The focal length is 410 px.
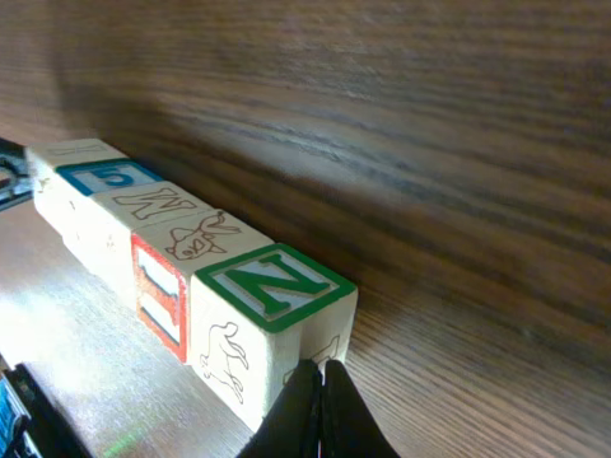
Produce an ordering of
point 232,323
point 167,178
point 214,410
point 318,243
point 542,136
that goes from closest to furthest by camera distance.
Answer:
point 542,136
point 232,323
point 318,243
point 167,178
point 214,410

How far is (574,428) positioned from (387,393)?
0.147 ft

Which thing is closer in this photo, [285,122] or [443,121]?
[443,121]

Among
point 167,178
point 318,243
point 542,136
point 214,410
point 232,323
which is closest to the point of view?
point 542,136

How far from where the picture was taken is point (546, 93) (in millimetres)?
69

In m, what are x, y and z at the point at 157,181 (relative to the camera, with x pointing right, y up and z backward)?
(-0.055, 0.018, -0.154)

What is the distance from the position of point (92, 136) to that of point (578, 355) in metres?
0.208

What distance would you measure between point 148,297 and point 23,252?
30.3cm

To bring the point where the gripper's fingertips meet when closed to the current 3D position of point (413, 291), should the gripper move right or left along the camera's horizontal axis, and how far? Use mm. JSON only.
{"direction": "right", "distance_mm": 23}

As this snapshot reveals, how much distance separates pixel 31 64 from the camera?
229mm

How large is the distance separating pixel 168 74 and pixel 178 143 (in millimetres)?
23

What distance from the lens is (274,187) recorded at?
121 mm

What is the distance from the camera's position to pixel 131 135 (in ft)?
0.565

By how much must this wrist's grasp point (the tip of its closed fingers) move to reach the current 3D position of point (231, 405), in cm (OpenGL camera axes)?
(-2.1, -0.9, -0.8)

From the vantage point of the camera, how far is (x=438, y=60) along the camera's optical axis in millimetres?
80

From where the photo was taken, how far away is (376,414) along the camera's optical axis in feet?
0.383

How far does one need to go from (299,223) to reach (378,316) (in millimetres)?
34

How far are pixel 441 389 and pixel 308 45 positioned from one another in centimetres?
9.0

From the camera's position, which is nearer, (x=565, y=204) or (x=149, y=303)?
(x=565, y=204)

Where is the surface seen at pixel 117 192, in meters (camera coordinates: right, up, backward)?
(-0.064, 0.012, -0.142)

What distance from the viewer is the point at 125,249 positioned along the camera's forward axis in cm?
12.6

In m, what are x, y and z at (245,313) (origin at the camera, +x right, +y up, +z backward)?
(-0.013, -0.019, -0.091)

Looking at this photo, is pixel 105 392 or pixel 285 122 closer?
pixel 285 122

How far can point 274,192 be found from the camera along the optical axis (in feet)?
0.400

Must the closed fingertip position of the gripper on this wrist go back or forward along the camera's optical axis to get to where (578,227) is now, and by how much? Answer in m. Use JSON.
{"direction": "back", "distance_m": 0.024}

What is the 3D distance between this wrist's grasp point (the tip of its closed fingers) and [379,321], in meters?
0.023

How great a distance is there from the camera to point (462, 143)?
8.1cm
